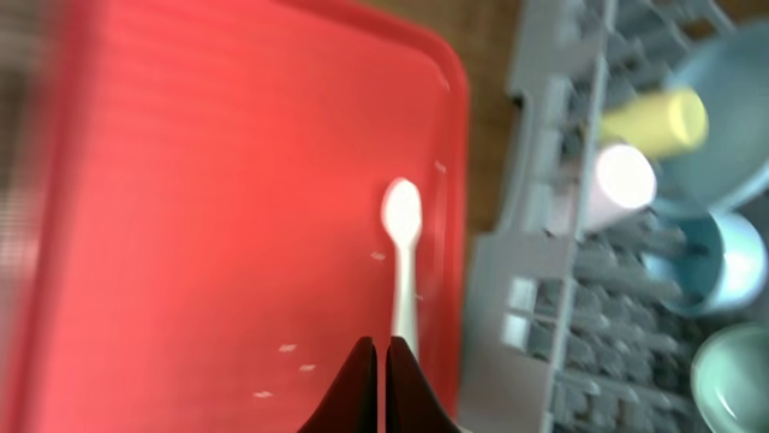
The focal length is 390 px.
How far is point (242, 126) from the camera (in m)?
0.28
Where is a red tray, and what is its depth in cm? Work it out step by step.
Position in the image: (246, 110)
Endpoints: (45, 213), (463, 225)
Span in the image = √((463 − 45)² + (225 − 213)²) = 418 px
Real span ≈ 29.9 cm
Depth = focal length × real span / span in the image = 390 × 29.9 / 418 = 27.9 cm
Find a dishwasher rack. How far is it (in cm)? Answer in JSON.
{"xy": [578, 350], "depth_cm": 39.8}
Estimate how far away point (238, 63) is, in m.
0.28
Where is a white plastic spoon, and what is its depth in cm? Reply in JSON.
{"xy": [401, 203], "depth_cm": 32.4}
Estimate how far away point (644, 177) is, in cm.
30.8
